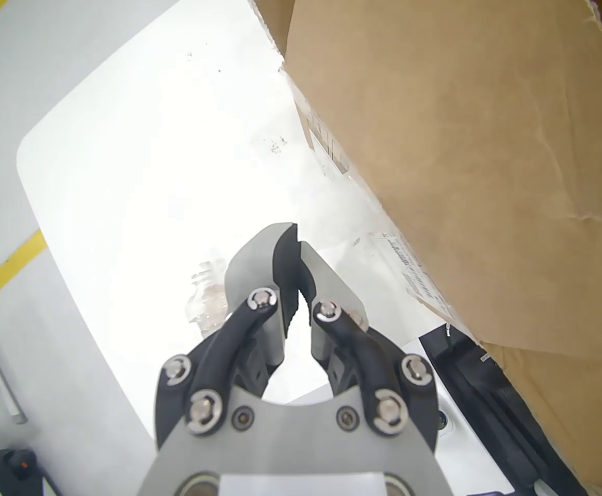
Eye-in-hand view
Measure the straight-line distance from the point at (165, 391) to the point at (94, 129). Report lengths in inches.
approximately 18.5 inches
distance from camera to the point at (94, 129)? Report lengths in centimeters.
approximately 36.4 centimeters
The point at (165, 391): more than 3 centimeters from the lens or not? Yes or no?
yes
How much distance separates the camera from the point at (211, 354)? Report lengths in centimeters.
approximately 7.4 centimeters
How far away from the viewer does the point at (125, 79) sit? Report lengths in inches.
approximately 13.9 inches
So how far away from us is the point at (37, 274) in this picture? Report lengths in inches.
approximately 42.6 inches
